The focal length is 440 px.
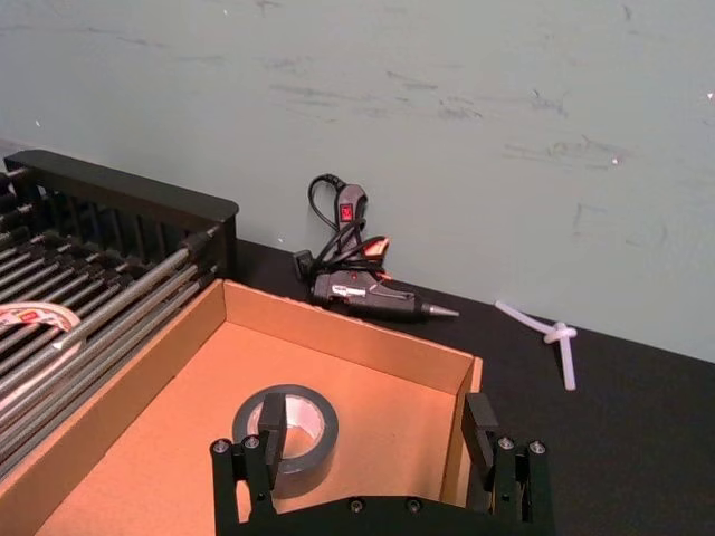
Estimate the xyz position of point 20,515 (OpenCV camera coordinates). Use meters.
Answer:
(-0.159, 0.113, 0.205)

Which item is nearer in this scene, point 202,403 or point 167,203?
point 202,403

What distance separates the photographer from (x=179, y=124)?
1.372ft

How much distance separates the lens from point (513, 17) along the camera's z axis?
286 mm

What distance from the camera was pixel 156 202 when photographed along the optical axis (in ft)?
1.081

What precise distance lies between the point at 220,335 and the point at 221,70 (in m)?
0.226

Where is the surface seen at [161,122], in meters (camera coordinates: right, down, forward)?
(-0.193, -0.148, 0.424)

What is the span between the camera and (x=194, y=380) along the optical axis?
30.3 centimetres

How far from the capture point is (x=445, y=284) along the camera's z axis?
41.3 centimetres

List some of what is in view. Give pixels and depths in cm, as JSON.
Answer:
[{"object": "silver tape", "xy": [302, 475], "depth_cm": 23.1}]

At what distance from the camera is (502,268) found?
1.262 feet

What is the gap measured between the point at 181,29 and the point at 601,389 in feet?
1.476

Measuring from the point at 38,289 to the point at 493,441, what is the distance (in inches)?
14.17

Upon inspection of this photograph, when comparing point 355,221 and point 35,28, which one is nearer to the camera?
point 355,221

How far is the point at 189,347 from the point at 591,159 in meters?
0.319

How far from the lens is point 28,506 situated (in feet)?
0.683

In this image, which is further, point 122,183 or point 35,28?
point 35,28

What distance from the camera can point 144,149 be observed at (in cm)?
44.8
